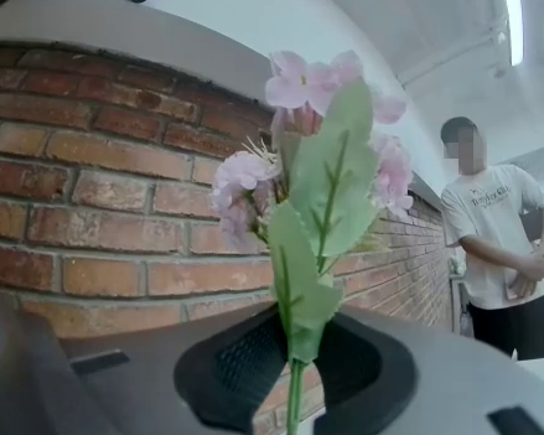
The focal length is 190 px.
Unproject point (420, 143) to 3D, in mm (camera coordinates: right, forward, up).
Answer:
(969, 948, 503)

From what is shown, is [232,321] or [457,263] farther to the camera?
[457,263]

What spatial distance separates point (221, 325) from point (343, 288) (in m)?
0.420

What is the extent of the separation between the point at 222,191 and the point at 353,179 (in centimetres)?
8.0

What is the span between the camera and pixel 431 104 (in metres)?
1.706

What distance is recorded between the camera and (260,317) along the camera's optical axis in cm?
8.7

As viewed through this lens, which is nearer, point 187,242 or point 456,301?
point 187,242

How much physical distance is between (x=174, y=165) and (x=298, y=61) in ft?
0.882

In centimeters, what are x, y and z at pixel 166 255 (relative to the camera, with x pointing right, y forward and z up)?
(-15.2, 25.8, -5.4)

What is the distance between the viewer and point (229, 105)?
37.1cm

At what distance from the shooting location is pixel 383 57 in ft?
4.319

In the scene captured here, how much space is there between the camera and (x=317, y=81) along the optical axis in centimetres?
8.1

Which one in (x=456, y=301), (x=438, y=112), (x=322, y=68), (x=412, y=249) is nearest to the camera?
(x=322, y=68)

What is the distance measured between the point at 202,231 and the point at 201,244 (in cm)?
2.1

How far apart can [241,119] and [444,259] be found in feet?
5.860

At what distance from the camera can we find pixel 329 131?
0.074 metres

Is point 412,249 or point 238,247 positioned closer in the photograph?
point 238,247

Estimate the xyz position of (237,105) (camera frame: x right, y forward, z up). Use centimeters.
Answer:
(-8.3, 38.1, 24.4)

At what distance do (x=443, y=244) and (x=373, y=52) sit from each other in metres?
1.739

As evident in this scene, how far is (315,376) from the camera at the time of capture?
1.059ft

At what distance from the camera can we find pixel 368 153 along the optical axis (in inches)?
2.90

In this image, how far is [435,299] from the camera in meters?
0.847

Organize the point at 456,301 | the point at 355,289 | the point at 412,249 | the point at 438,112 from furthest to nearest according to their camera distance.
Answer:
the point at 438,112 > the point at 456,301 > the point at 412,249 > the point at 355,289
